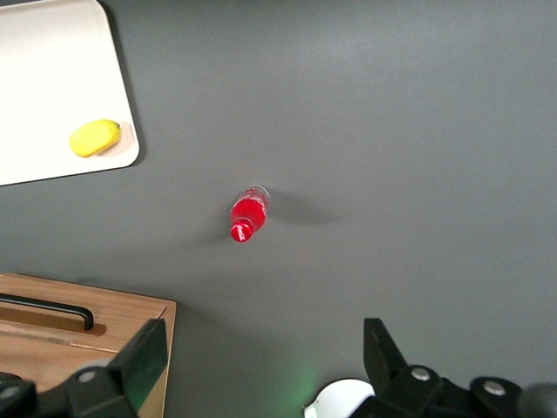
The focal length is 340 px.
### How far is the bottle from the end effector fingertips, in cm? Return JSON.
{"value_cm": 30.0}

